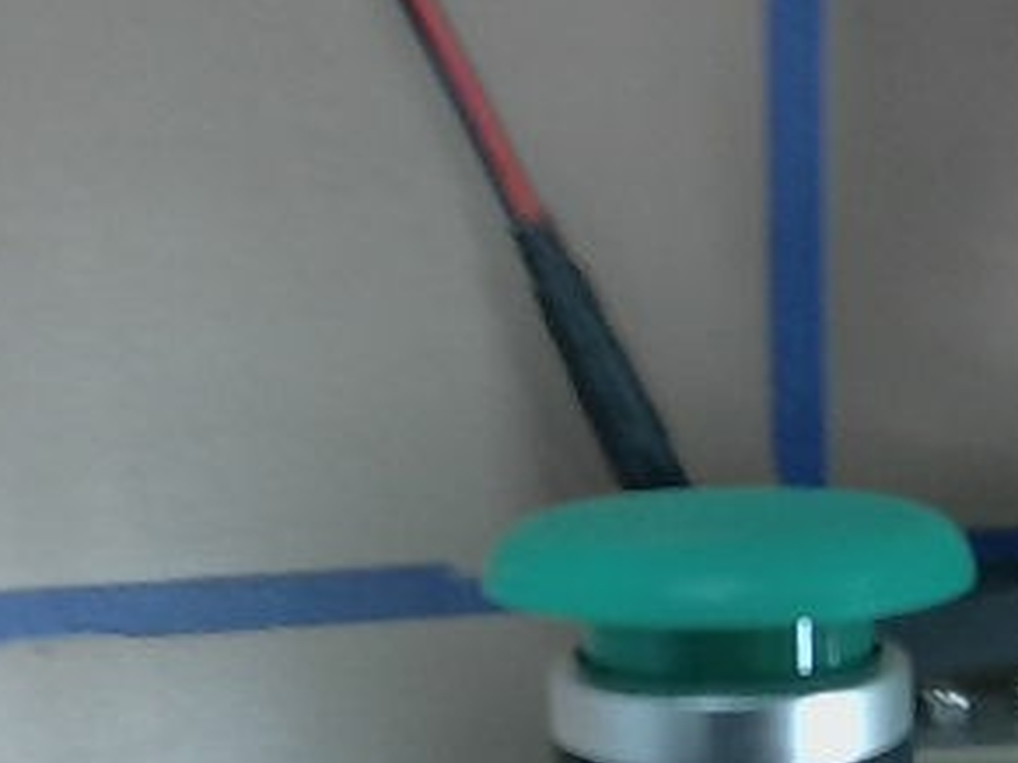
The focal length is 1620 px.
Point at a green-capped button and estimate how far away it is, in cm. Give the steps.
Pixel: (701, 586)
Endpoints: (488, 584), (970, 584)
Span in the image = 970 − 488 = 482 px
True span ≈ 3.9 cm
Distance = focal length × true span / span in the image = 1620 × 3.9 / 482 = 13.1 cm
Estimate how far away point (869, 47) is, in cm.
27.5
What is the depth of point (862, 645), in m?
0.128
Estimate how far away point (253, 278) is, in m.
0.275
